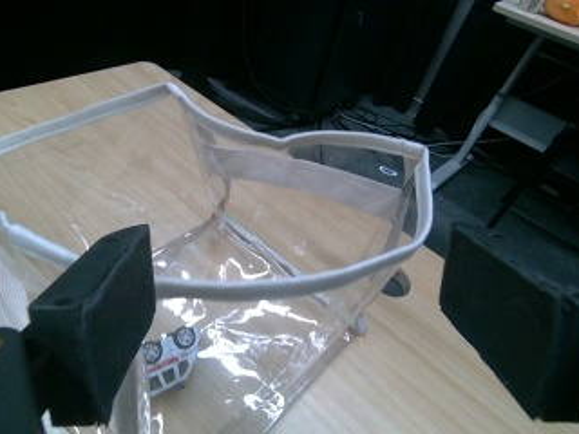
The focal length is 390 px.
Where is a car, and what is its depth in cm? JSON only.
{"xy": [169, 353], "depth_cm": 28.7}
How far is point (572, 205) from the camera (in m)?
1.797
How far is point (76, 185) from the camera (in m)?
0.442
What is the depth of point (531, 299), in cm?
6.8
